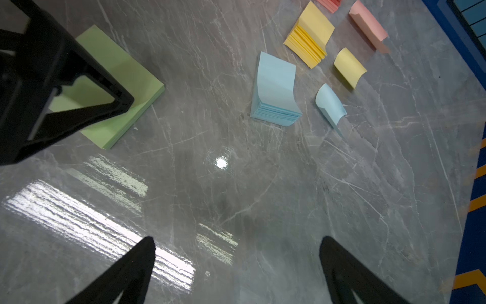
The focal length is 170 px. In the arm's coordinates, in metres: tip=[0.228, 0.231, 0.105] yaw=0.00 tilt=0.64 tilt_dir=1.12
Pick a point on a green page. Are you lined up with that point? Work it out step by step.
Green page: pixel (117, 68)
Going straight down, the gripper lands at: (212, 207)
Gap right in the picture: about -0.095 m
Gap up in the picture: about 0.126 m
Picture right, in the arm's axes = (cos(yaw), sin(yaw)) = (cos(0.00), sin(0.00)) = (1.000, 0.000)
Picture up, in the arm's axes = (-sin(yaw), cos(yaw)) = (0.000, 1.000)
Move = gap right * picture right + gap up * picture up = -0.095 * (1.000, 0.000) + 0.126 * (0.000, 1.000) = (-0.095, 0.126) m
Goal = tip + move = (0.228, 0.231) + (-0.095, 0.126) = (0.133, 0.357) m
Distance to move = sqrt((-0.095)^2 + 0.126^2) = 0.158 m
Lined up (within 0.02 m)? 0.158 >= 0.02, so no
